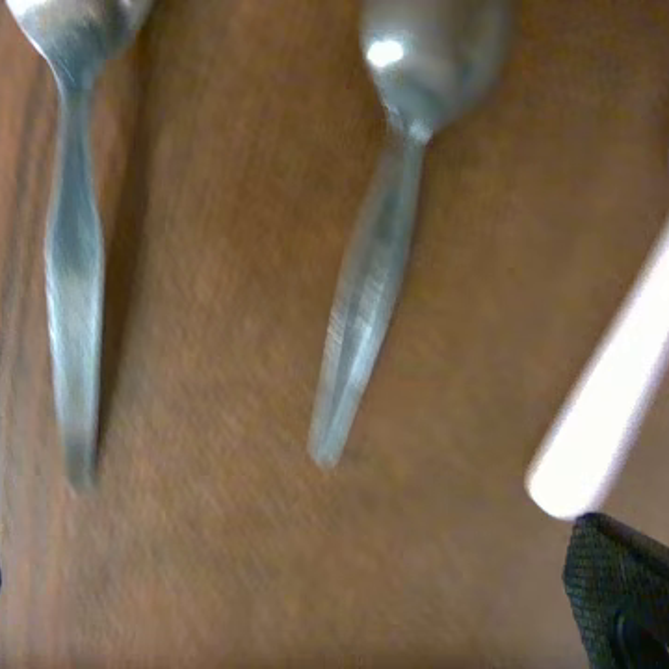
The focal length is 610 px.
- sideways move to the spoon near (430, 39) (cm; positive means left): -3
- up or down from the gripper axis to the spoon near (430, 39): up
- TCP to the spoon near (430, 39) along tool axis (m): 0.08
